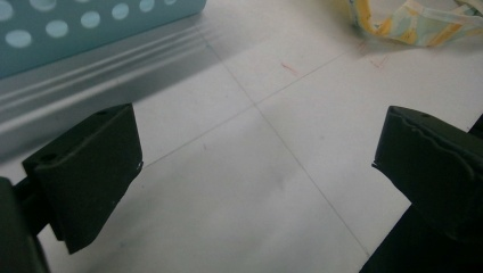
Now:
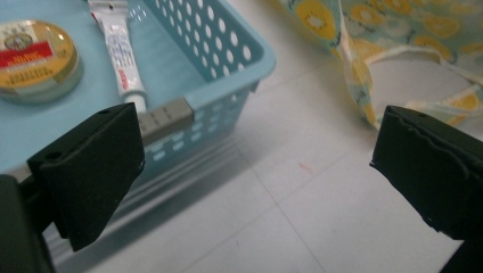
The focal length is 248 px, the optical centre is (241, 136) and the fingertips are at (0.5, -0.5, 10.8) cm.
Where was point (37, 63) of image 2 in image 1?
out of view
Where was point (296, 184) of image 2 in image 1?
[278, 85]
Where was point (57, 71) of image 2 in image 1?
out of view
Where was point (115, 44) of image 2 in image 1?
out of view
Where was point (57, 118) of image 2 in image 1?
out of view
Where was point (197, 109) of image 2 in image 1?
out of view
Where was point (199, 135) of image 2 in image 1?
[152, 3]
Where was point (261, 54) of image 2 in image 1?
out of view
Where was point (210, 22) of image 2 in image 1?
out of view
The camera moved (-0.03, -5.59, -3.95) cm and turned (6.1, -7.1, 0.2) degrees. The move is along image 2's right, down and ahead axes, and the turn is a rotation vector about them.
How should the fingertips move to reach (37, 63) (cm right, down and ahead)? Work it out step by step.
In image 1: out of view, so can't triangulate
Depth by eye ≈ 18.6 cm
Right of the camera ≈ -15.5 cm
Down from the camera ≈ -5.6 cm
Offset = (right, down, depth) − fingertips = (-15.5, -5.6, 18.6) − (0.5, -0.5, 10.8) = (-16.0, -5.1, 7.8) cm
Would the fingertips close on that exact spot? no
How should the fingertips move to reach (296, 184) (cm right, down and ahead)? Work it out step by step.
In image 1: (278, 85)
Lens distortion: small
Without the rotation = (278, 85) rotated by (-6.1, 7.1, -0.2) degrees = (309, 111)
Parallax in y = 111 − 184 = -73 px
Pixels from centre = 111 − 136 = -25 px
Depth = (focal length × move down − pixels from centre × move ahead) / parallax = (248 × (-5.59) − (-25) × (-3.95)) / (-73) = (-1386.32 − 98.75) / (-73) = -1485.07 / (-73) = 20.3 cm
Right of the camera = (x − centre x) × depth / focal length = (296 − 241) × 20.3 / 248 = 4.5 cm
Down from the camera = (y − centre y) × depth / focal length = (184 − 136) × 20.3 / 248 = 3.9 cm
Offset = (right, down, depth) − fingertips = (4.5, 3.9, 20.3) − (0.5, -0.5, 10.8) = (4.0, 4.4, 9.5) cm
Would the fingertips close on that exact spot? no
